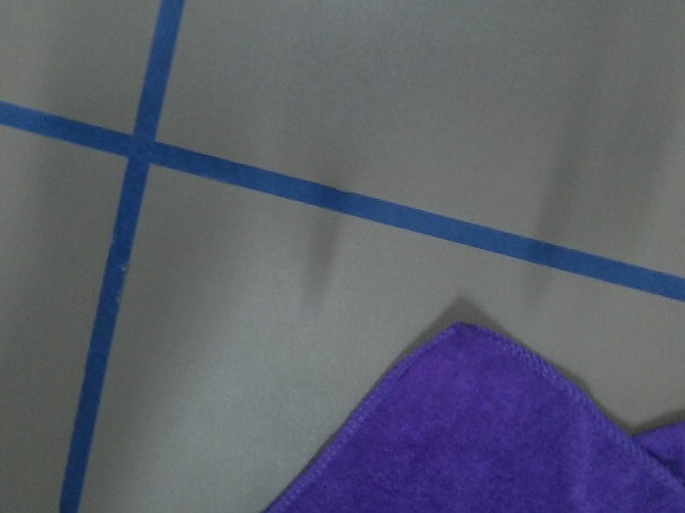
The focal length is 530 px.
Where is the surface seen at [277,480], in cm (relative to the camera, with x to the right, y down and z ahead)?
(-3.2, 10.9, 26.0)

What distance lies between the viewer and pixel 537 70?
22.2 cm

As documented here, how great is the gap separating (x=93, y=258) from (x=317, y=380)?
11.8cm

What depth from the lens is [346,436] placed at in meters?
0.253

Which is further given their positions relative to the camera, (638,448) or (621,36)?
(638,448)

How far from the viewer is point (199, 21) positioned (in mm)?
223

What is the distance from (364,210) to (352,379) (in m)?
0.080

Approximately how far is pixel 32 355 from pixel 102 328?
3.9cm

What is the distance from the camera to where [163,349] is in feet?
0.822

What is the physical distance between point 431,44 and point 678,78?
10.4cm

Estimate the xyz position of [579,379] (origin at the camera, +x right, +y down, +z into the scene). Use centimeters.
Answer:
(10.9, 5.7, 24.7)

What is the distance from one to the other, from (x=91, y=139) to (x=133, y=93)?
28 mm

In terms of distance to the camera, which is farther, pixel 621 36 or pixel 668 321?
pixel 668 321

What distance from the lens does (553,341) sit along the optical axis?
24.4 centimetres

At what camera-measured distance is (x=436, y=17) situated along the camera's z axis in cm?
21.9

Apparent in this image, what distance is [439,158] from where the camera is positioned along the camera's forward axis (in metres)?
0.230

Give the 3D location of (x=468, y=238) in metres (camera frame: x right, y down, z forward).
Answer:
(0.056, -0.008, 0.235)

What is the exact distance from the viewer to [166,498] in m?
0.264

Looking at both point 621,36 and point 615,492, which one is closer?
point 621,36

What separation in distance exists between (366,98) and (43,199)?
15.2 centimetres

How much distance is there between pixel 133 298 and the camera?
0.246m
